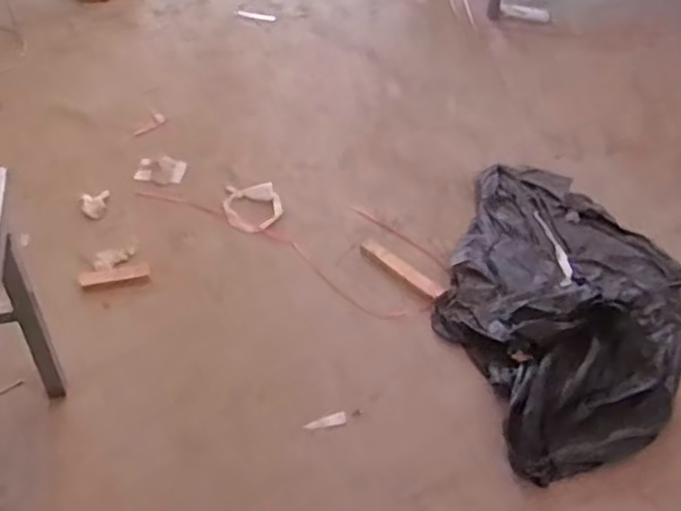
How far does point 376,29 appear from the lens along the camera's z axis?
233.5 centimetres

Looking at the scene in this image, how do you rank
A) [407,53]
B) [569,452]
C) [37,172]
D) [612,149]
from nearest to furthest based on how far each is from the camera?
[569,452] < [37,172] < [612,149] < [407,53]

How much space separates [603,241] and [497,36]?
3.159 feet

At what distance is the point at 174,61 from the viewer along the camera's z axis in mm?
2090

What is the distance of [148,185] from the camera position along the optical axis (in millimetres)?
1672

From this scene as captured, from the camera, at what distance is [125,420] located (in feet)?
4.042

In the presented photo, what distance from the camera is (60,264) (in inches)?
57.02

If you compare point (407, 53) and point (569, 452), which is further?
point (407, 53)

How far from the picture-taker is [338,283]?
4.819 feet

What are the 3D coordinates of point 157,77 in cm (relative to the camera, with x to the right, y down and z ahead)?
(-51.4, -49.6, 203.4)

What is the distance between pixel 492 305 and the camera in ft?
4.659

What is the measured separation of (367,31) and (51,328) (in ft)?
4.762

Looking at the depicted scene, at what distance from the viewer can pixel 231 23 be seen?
2244 mm

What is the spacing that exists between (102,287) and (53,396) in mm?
267

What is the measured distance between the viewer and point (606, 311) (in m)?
1.326

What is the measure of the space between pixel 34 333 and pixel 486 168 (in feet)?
3.715

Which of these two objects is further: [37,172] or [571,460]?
[37,172]

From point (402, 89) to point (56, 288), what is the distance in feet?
3.755

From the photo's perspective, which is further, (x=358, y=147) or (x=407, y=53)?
(x=407, y=53)

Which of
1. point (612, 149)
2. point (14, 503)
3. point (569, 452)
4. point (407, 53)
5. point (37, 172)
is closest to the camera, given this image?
point (14, 503)

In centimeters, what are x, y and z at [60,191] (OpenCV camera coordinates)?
(-63.0, -14.3, 162.6)

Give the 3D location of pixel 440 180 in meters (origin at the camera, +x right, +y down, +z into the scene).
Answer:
(0.239, -0.179, 1.743)

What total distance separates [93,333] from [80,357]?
59 millimetres
